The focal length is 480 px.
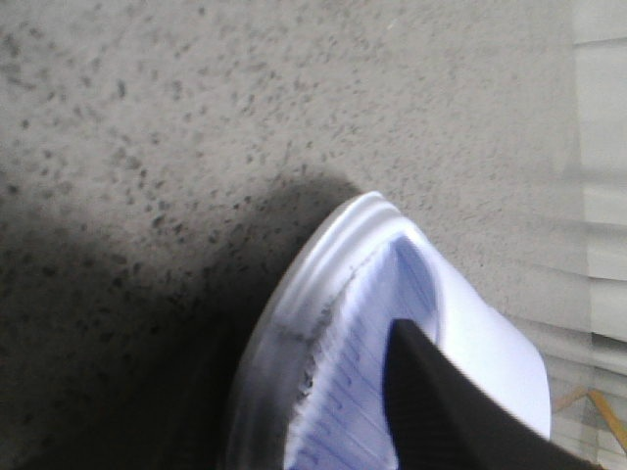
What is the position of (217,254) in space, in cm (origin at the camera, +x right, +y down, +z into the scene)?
(-2.5, 1.0, 12.3)

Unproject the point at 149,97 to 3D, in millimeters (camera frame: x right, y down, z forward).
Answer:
(-35, -25, 103)

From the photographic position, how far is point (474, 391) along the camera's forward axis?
9.0 centimetres

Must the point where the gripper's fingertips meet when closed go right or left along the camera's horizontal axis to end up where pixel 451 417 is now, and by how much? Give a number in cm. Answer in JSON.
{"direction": "right", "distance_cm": 2.5}

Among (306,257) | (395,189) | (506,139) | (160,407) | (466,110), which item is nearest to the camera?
(160,407)

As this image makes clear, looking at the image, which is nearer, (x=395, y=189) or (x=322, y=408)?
(x=322, y=408)

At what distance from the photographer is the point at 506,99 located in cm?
29.1

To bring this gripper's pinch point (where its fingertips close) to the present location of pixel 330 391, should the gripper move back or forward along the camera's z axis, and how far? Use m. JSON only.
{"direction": "forward", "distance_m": 0.024}

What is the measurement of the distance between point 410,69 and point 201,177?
0.112 metres

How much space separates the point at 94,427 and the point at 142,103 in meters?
0.063

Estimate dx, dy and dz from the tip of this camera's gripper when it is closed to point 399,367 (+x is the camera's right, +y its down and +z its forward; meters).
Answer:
(0.021, 0.005, 0.003)

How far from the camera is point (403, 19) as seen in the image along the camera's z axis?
183mm

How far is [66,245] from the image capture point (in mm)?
93

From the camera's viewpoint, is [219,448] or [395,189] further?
[395,189]

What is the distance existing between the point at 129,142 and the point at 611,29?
43.9 centimetres

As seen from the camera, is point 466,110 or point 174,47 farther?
point 466,110

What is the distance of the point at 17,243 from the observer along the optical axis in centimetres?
8.6

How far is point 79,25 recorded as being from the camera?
9.0cm

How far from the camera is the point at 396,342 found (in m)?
0.122

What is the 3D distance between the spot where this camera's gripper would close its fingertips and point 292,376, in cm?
1.1

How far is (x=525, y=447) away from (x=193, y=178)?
0.279 ft

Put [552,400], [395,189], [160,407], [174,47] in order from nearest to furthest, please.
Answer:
[160,407] < [174,47] < [395,189] < [552,400]

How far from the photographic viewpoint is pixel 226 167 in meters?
0.122

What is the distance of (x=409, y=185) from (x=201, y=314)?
11.5 centimetres

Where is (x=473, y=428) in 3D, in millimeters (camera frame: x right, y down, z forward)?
(28, 37, 84)

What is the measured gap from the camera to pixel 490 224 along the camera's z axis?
0.298m

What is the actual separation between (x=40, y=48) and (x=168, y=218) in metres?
0.042
